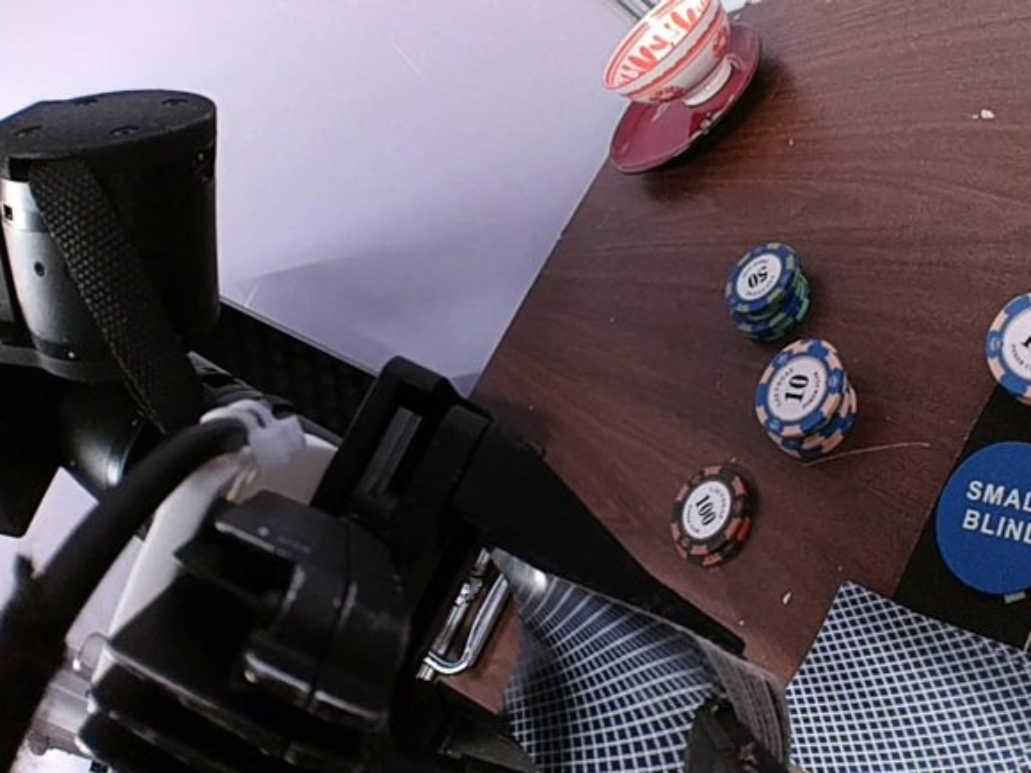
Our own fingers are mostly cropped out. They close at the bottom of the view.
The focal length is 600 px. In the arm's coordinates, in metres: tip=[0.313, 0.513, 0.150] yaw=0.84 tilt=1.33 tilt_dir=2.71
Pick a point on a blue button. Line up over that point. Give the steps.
Blue button: at (1008, 505)
Spot straight below the gripper: (631, 757)
Offset right in the picture ≈ 0.075 m
Offset up in the picture ≈ 0.058 m
Picture right, in the arm's axes = (cos(yaw), sin(yaw)) = (cos(0.84), sin(0.84)) = (0.667, 0.745)
Picture up, in the arm's axes = (-sin(yaw), cos(yaw)) = (-0.745, 0.667)
Move = offset right × picture right + offset up × picture up = 0.075 × (0.667, 0.745) + 0.058 × (-0.745, 0.667) = (0.007, 0.095) m
Goal = tip + move = (0.313, 0.513) + (0.007, 0.095) = (0.320, 0.608) m
Distance to move = √(0.007² + 0.095²) = 0.095 m
Lined up before moving (within 0.02 m)? 0.095 ≥ 0.02, so no
